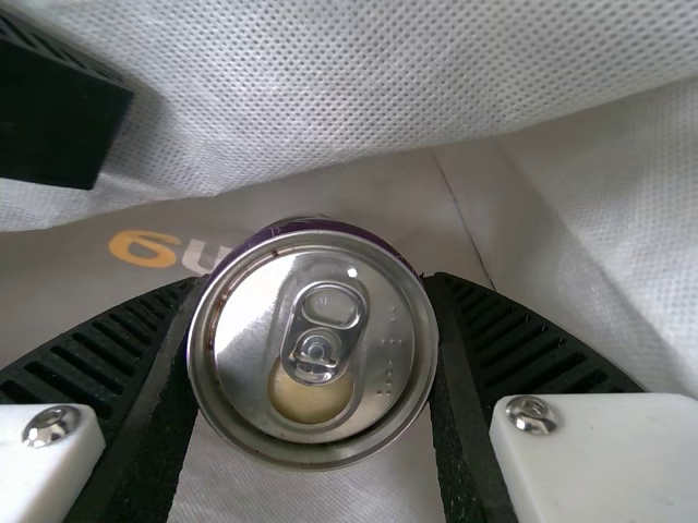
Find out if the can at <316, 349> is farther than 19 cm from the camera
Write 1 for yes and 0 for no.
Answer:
0
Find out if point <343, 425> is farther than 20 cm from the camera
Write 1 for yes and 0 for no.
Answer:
0
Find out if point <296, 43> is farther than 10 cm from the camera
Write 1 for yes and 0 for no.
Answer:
0
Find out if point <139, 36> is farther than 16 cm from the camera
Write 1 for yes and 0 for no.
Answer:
0
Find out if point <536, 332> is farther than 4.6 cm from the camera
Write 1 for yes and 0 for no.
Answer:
1
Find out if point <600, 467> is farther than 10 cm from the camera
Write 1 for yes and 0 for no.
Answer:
0
